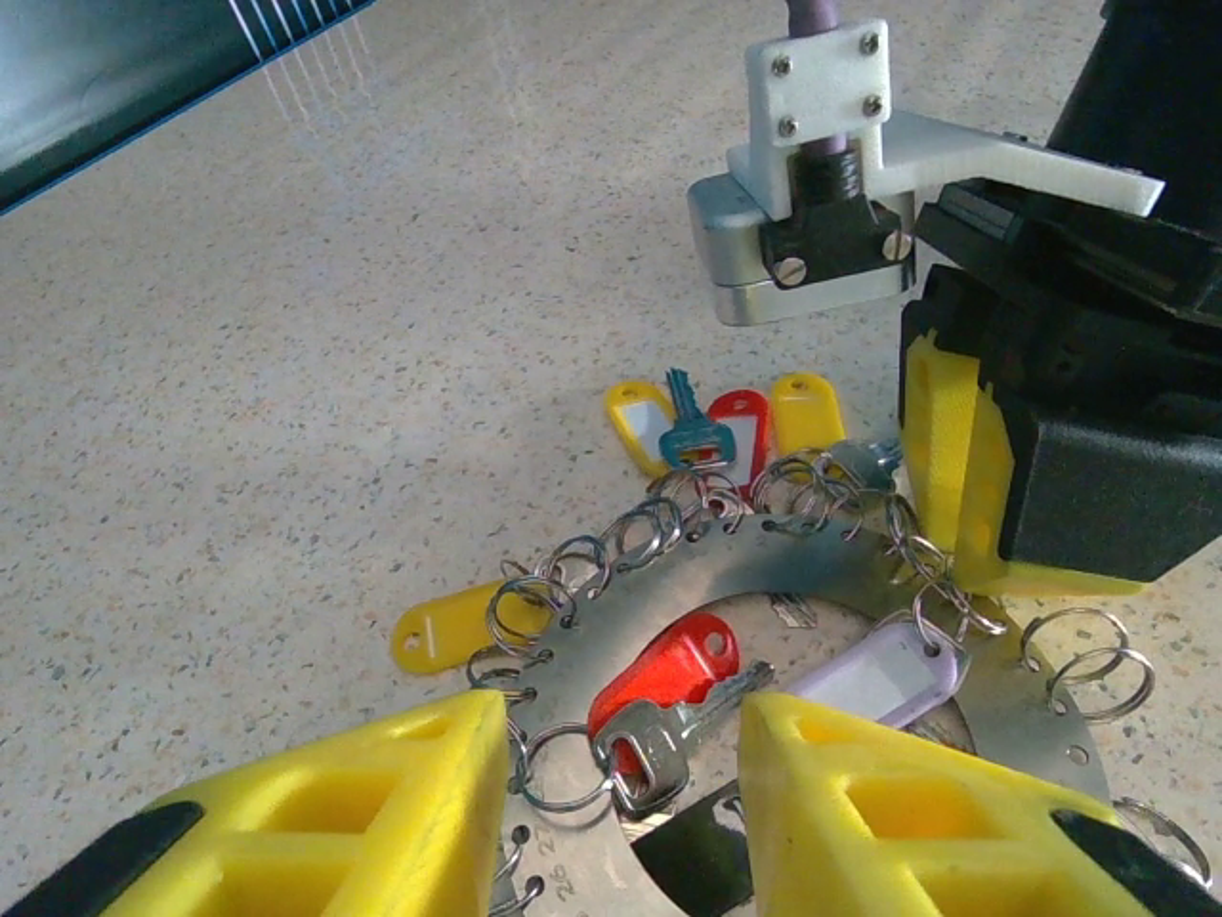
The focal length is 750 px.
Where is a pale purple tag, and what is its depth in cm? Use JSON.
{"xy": [869, 673], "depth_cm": 18.8}
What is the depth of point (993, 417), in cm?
16.1
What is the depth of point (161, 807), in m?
0.064
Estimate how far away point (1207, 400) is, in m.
0.143
